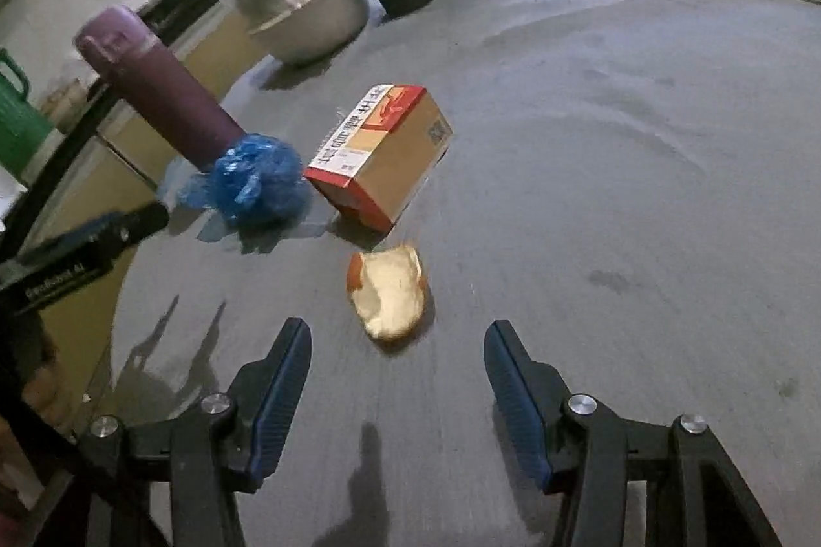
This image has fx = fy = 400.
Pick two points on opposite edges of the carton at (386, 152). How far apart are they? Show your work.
Real size ≈ 6.3 cm
Edges: (342, 121), (423, 178)
Size in pixels = √((423 - 342)² + (178 - 121)²) = 99 px
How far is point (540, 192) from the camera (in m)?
0.200
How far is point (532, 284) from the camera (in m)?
0.173
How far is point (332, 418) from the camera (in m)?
0.180
